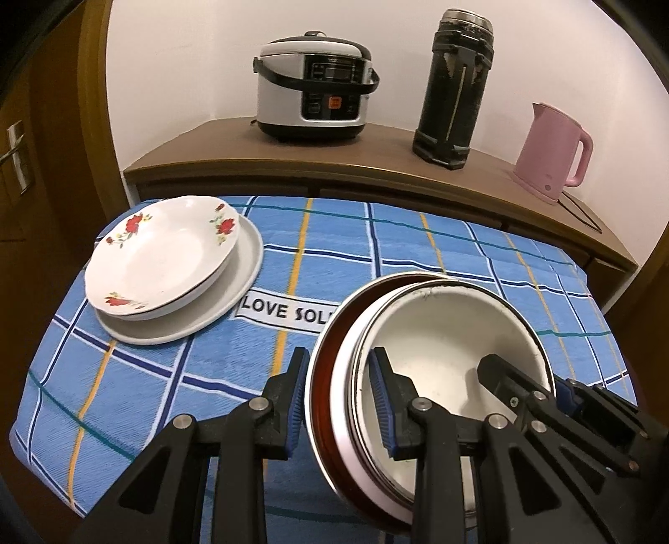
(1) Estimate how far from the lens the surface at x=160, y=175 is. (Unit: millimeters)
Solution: 337
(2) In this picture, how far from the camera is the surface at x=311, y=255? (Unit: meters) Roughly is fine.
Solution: 0.26
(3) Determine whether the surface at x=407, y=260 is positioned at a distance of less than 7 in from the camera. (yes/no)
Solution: no
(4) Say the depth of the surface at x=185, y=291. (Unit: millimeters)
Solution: 166
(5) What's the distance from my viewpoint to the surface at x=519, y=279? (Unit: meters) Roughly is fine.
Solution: 0.28
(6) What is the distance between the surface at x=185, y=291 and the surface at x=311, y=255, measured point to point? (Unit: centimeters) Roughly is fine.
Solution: 13
